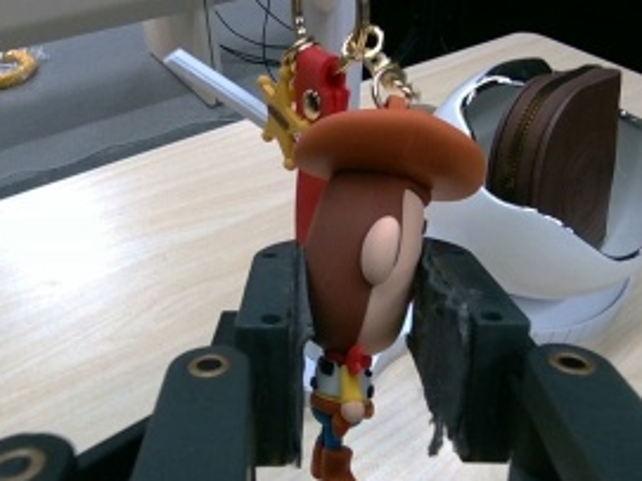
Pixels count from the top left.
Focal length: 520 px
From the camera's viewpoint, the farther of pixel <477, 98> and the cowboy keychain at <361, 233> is pixel <477, 98>.
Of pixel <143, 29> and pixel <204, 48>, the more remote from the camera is pixel <143, 29>.
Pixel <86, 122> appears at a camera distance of 179.6 cm.
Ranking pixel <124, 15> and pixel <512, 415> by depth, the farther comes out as pixel <124, 15>.
